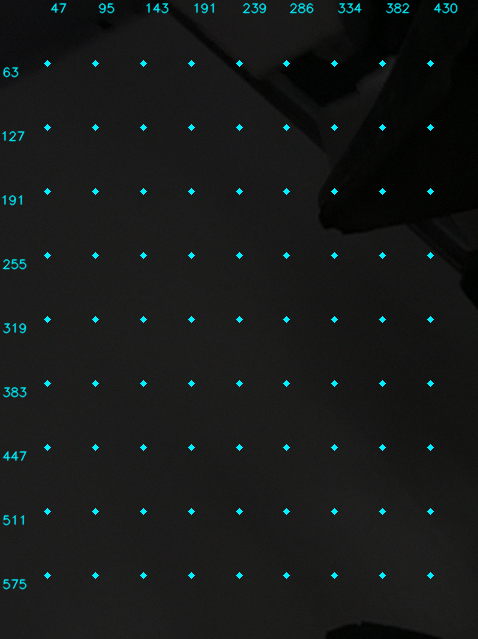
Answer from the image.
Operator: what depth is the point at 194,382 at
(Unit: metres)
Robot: 0.432 meters
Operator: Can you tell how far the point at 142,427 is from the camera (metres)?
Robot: 0.419 meters
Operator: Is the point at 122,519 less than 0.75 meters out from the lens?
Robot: Yes
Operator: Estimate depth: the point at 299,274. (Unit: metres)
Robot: 0.465 meters
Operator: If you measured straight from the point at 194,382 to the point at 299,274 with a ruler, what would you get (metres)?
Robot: 0.088 meters
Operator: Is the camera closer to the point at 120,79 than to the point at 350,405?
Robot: No
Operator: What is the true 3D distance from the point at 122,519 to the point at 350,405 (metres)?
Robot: 0.125 meters
